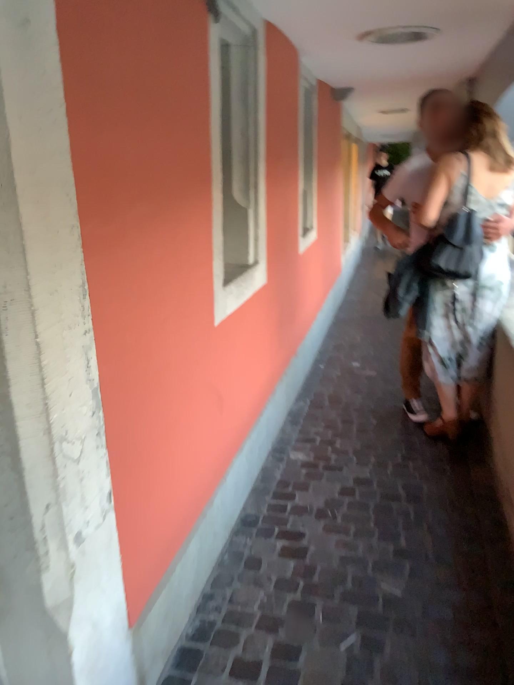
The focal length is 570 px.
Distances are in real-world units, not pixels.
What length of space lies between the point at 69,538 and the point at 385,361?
3395 millimetres

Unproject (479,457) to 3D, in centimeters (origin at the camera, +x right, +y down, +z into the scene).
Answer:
(110, 60, 282)

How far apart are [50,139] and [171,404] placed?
0.85 metres

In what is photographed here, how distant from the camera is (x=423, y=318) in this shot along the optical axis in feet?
9.86

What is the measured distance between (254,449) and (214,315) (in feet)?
2.99

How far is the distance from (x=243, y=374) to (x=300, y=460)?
60 cm

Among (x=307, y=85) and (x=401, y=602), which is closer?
(x=401, y=602)

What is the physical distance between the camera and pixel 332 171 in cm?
495

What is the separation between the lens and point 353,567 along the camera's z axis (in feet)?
6.73

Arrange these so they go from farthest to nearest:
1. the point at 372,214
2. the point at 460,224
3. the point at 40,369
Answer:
1. the point at 372,214
2. the point at 460,224
3. the point at 40,369

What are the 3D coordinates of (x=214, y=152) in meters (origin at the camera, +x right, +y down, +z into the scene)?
(-0.15, -0.65, 2.05)

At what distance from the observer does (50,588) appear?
1198mm

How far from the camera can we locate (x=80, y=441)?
4.05ft

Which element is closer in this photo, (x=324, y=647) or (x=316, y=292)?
(x=324, y=647)

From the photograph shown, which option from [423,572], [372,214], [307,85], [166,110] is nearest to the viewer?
[166,110]

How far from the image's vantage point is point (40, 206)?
1059 mm

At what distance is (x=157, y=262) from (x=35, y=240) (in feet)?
1.77

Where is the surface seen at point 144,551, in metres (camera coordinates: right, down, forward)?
(-0.30, 0.58, 1.53)

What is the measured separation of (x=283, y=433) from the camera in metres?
3.14

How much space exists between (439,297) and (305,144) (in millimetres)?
1710

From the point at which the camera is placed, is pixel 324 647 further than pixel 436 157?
No

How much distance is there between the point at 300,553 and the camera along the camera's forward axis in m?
2.14

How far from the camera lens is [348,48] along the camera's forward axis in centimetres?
320
